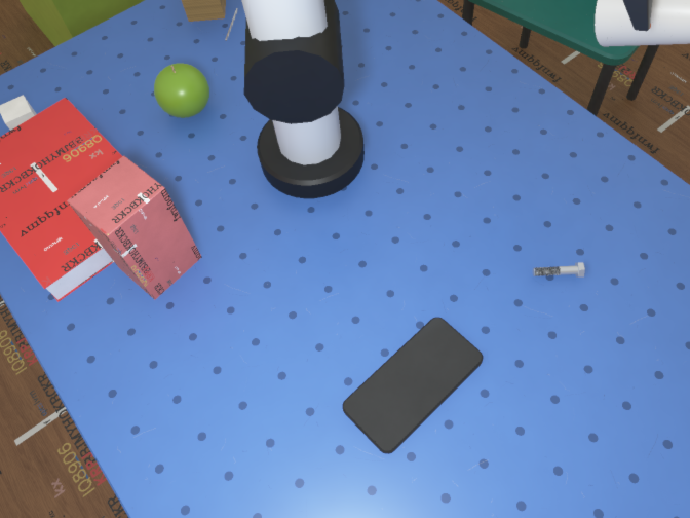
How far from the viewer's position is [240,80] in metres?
0.88

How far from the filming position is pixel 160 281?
710 millimetres

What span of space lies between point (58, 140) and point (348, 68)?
0.39m

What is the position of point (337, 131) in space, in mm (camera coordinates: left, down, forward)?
(9, -149, 746)

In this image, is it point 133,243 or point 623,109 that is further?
point 623,109

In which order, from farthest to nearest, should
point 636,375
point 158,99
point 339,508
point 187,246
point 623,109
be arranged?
point 623,109 → point 158,99 → point 187,246 → point 636,375 → point 339,508

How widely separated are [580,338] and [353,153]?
33.0 centimetres

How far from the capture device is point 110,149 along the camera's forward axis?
2.606ft

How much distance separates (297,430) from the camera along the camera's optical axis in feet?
2.09

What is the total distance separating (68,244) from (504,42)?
1733 millimetres

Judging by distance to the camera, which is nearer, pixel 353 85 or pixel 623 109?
pixel 353 85

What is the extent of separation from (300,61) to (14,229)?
396mm

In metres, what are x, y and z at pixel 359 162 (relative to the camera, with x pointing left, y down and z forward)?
(-0.018, -0.116, 0.776)

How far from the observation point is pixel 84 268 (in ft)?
2.39

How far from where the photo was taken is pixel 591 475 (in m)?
0.60

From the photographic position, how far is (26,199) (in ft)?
2.51

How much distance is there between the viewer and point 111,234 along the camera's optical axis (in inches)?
23.95
